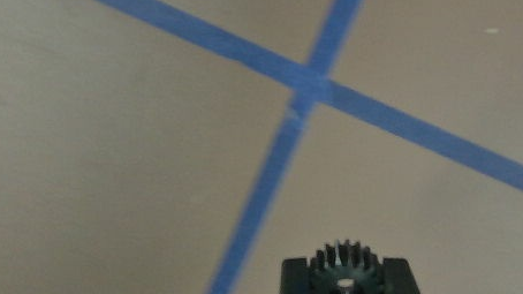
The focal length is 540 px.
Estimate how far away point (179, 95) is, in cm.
21.6
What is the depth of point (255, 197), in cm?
22.7
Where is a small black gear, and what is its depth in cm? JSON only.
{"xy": [345, 270], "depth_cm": 14.0}
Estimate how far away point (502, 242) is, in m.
0.227
